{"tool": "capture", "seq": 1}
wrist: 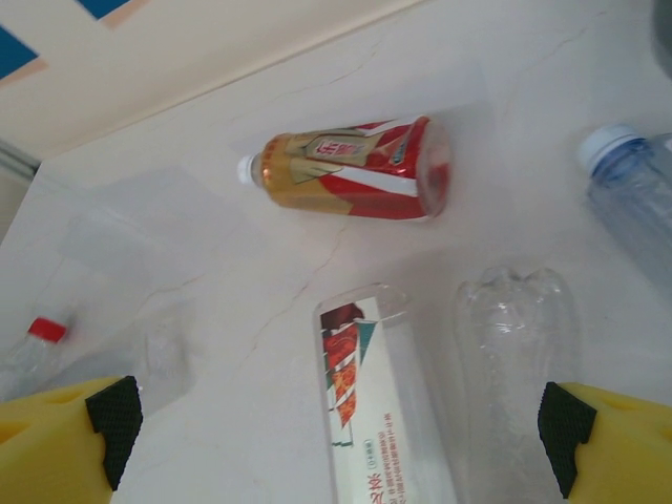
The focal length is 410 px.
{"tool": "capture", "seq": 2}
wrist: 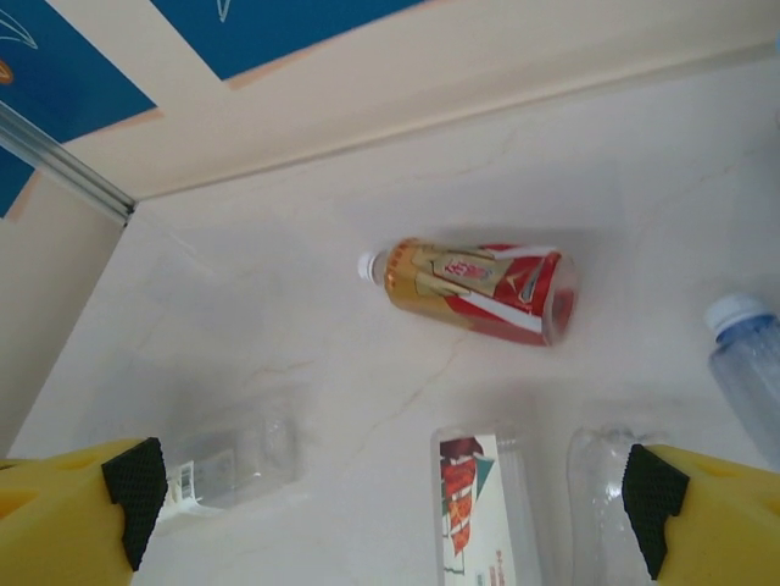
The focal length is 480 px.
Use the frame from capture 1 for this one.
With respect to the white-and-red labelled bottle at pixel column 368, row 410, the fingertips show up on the left side of the frame.
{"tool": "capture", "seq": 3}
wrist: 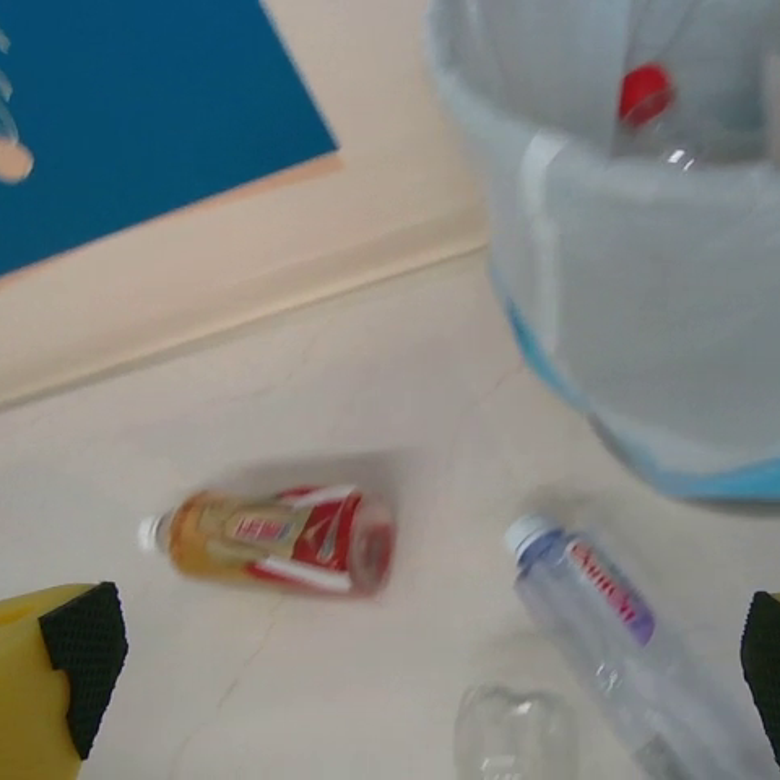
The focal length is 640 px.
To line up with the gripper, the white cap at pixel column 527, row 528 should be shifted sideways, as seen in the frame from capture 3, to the left.
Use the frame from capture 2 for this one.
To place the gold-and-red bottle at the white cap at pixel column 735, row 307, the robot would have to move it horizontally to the right in the image.
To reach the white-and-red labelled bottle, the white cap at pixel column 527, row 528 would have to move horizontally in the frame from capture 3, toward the left.
